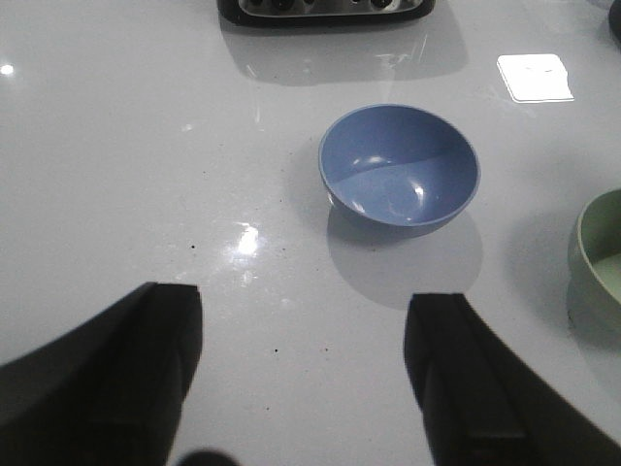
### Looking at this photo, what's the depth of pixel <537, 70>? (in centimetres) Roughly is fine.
55 cm

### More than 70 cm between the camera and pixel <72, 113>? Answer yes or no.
no

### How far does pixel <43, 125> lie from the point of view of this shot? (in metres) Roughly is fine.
0.48 m

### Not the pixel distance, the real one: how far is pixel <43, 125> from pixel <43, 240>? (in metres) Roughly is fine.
0.14 m

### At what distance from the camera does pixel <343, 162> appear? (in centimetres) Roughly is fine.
44 cm

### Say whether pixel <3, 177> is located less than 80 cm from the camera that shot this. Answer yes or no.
yes

